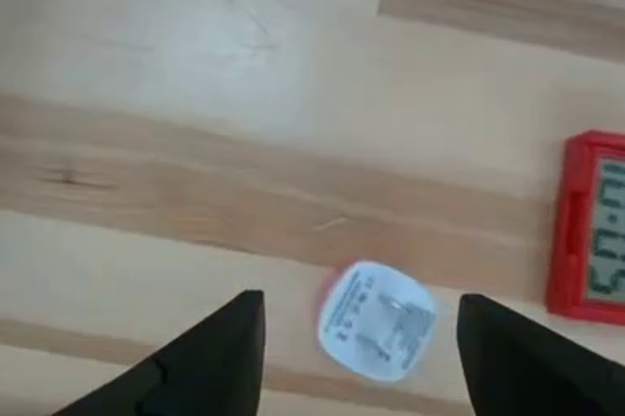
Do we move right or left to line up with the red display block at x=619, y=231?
right

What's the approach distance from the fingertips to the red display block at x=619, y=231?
2.6 in

